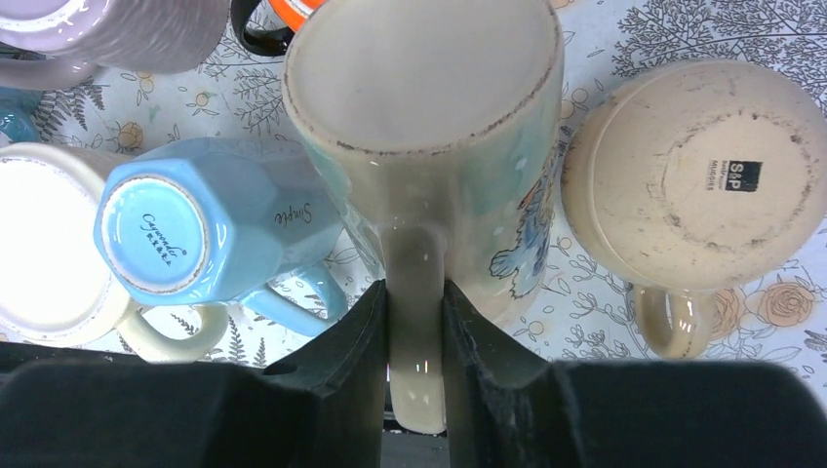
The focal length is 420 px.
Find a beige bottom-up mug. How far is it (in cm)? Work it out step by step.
Pixel: (701, 166)
Endpoints: (604, 102), (777, 266)
Span in the image = √((777 - 604)² + (266 - 102)²) = 238 px
Real span ≈ 9.1 cm
Distance = focal length × real span / span in the image = 420 × 9.1 / 238 = 16.1 cm
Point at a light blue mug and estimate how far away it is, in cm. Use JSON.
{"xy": [186, 230], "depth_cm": 16.0}
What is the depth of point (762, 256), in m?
0.155
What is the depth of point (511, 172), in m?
0.111
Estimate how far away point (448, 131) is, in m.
0.096
